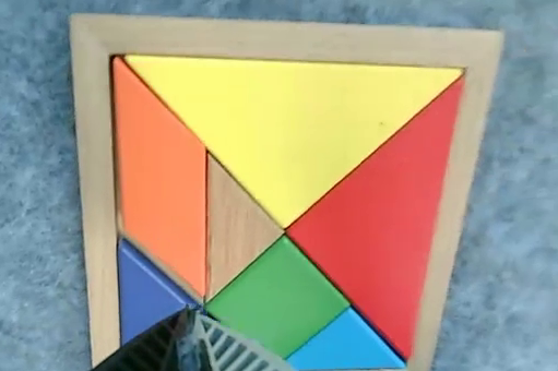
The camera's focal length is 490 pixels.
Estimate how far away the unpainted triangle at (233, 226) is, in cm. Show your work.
Real size ≈ 2.3 cm
Edge pixels: (208, 226), (279, 226)
Apparent size = 279 − 208 = 71 px
Distance = focal length × real size / apparent size = 490 × 2.3 / 71 = 15.9 cm
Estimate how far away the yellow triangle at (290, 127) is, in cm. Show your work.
Real size ≈ 4.8 cm
Edge pixels: (287, 226), (293, 63)
Apparent size = √((293 − 287)² + (226 − 63)²) = 163 px
Distance = focal length × real size / apparent size = 490 × 4.8 / 163 = 14.4 cm
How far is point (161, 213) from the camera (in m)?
0.15
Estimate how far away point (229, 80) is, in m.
0.14
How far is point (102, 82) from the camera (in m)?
0.14
